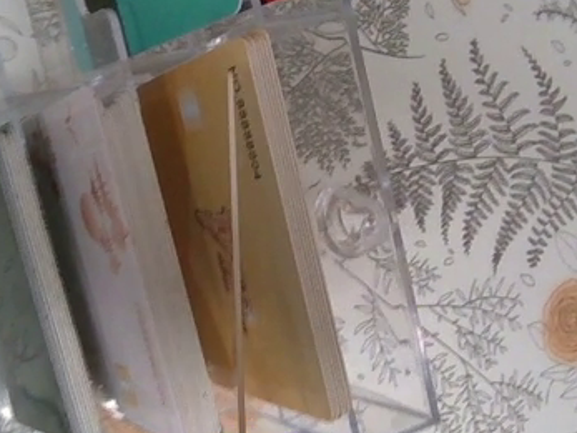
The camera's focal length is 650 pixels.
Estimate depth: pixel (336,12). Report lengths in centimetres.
25.6 cm from the camera.
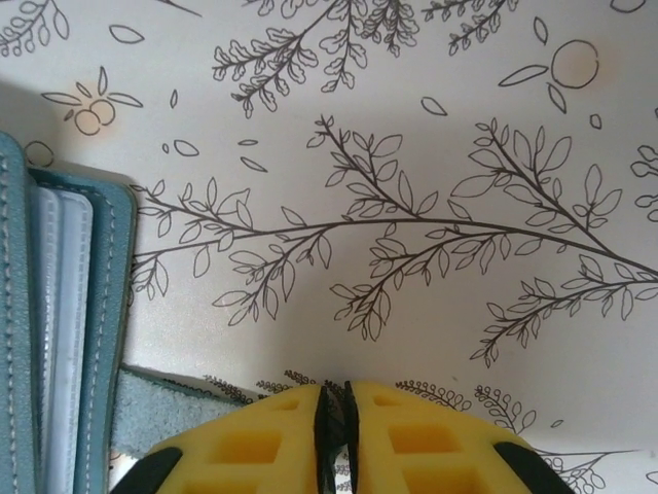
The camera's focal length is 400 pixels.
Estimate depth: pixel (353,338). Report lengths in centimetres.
9.0 cm from the camera.
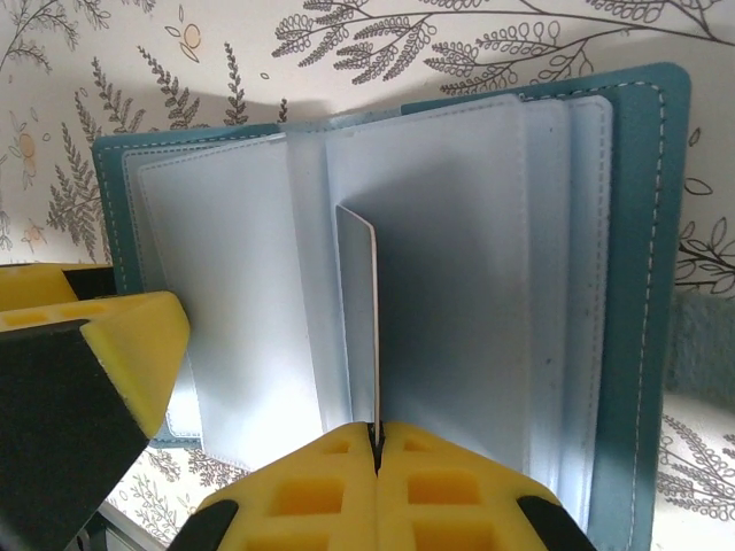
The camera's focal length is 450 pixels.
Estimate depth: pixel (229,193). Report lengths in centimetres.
12.0 cm from the camera.
